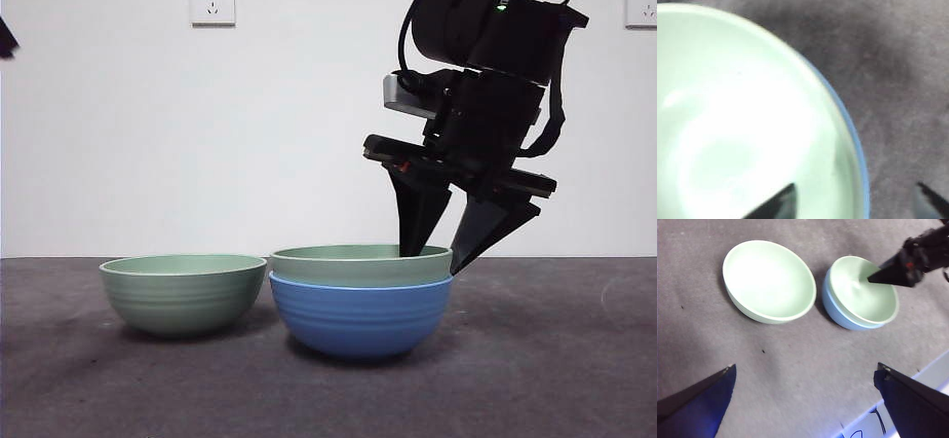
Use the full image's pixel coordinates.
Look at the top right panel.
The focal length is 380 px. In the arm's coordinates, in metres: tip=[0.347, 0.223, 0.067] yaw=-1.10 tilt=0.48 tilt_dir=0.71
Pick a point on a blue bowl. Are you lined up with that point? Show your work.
Blue bowl: pixel (863, 185)
Going straight down, the gripper lands at: (856, 192)
Gap right in the image ≈ 0.002 m
Gap up in the image ≈ 0.002 m
Image right, in the arm's axes = (cos(yaw), sin(yaw)) = (cos(-1.10), sin(-1.10)) = (0.454, -0.891)
Image up, in the arm's axes = (-sin(yaw), cos(yaw)) = (0.891, 0.454)
Move = gap right * image right + gap up * image up = 0.002 * (0.454, -0.891) + 0.002 * (0.891, 0.454) = (0.003, -0.001) m
Goal = tip + move = (0.347, 0.223) + (0.003, -0.001) = (0.350, 0.222) m
Length of the move = sqrt(0.003^2 + (-0.001)^2) = 0.003 m
Lined up (within 0.02 m)? 0.003 < 0.02, so yes
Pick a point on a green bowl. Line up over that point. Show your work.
Green bowl: pixel (707, 163)
Going straight down, the gripper lands at: (856, 192)
Gap right in the image ≈ -0.080 m
Gap up in the image ≈ 0.008 m
Image right, in the arm's axes = (cos(yaw), sin(yaw)) = (cos(-1.10), sin(-1.10)) = (0.454, -0.891)
Image up, in the arm's axes = (-sin(yaw), cos(yaw)) = (0.891, 0.454)
Move = gap right * image right + gap up * image up = -0.080 * (0.454, -0.891) + 0.008 * (0.891, 0.454) = (-0.029, 0.075) m
Goal = tip + move = (0.347, 0.223) + (-0.029, 0.075) = (0.318, 0.298) m
Length of the move = sqrt((-0.029)^2 + 0.075^2) = 0.080 m
Already lined up (within 0.02 m)? 0.080 >= 0.02, so no
